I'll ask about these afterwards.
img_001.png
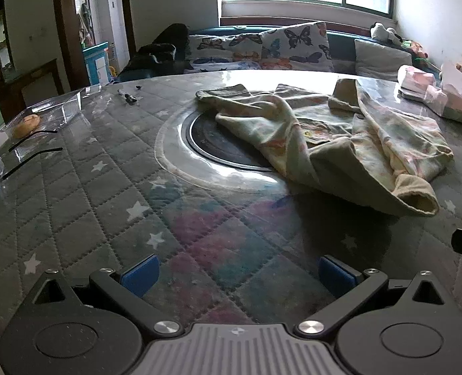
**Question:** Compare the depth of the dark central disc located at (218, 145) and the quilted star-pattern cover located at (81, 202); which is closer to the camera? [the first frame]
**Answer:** The quilted star-pattern cover sits closer.

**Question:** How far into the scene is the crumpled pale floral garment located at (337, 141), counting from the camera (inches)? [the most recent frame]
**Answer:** About 6.4 inches.

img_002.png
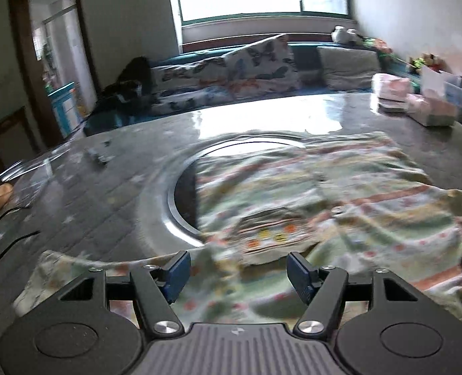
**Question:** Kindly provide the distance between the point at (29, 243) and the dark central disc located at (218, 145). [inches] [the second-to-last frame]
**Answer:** Approximately 10.3 inches.

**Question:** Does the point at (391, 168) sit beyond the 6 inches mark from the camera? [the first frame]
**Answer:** yes

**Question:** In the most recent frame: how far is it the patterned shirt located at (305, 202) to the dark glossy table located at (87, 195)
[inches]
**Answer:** About 12.4 inches.

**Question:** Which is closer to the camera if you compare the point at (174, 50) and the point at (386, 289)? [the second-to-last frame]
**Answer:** The point at (386, 289), it seems.

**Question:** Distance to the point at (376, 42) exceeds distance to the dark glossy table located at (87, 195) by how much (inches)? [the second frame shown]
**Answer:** Looks like 58.1 inches.

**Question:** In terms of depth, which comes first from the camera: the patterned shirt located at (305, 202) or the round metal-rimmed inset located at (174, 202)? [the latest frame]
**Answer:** The patterned shirt.

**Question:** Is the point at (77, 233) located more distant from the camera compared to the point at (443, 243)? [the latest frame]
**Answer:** yes

